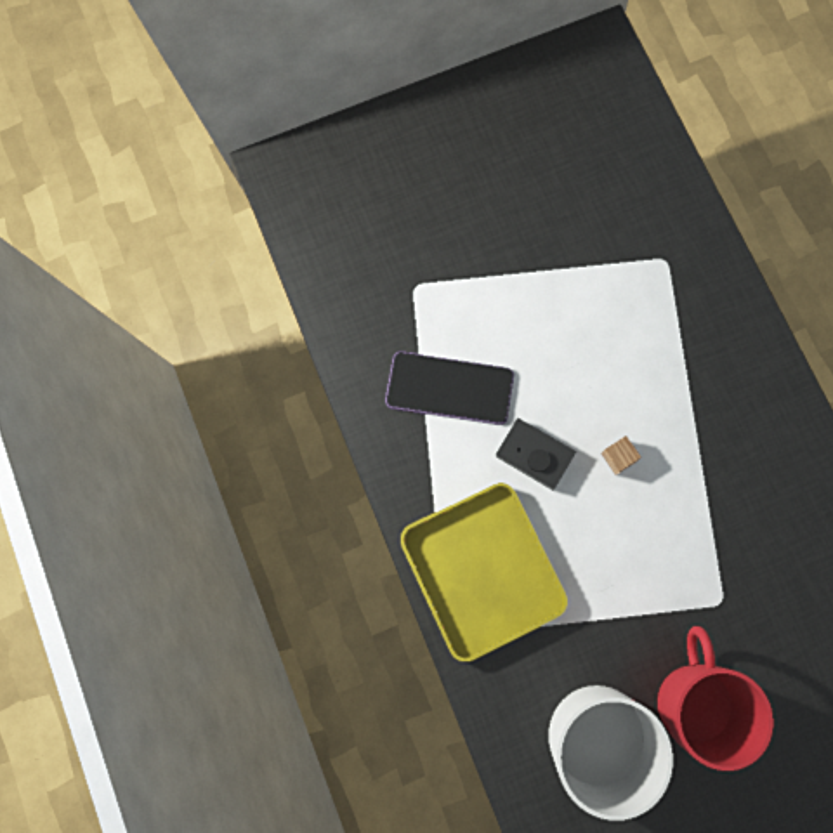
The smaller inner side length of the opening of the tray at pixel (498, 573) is 136mm.
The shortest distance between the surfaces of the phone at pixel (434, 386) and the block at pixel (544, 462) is 10mm.
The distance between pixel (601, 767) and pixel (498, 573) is 238mm.
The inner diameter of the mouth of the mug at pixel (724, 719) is 87mm.
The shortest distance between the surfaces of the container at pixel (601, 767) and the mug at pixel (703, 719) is 12mm.
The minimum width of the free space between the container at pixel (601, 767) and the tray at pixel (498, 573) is 81mm.
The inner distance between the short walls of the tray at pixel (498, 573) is 158mm.
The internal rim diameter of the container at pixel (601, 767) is 103mm.
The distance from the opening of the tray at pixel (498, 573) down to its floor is 20mm.
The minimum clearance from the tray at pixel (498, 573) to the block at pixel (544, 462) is 23mm.
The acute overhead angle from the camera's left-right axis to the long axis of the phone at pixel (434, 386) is 10°.
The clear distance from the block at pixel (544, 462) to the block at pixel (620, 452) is 30mm.
